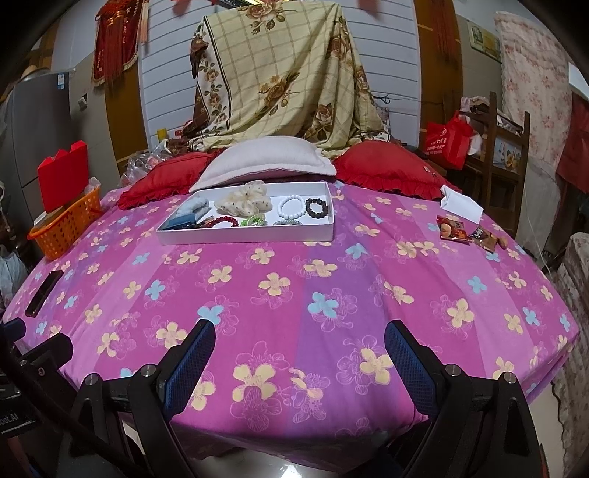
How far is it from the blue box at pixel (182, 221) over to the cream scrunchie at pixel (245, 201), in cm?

13.7 cm.

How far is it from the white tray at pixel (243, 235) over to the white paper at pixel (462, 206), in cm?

51.9 cm.

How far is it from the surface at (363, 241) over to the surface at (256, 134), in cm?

88.9 cm.

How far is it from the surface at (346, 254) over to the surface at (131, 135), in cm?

163.2 cm.

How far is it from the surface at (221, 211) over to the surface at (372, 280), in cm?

36.4 cm.

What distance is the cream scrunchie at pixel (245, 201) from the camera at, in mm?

452 mm.

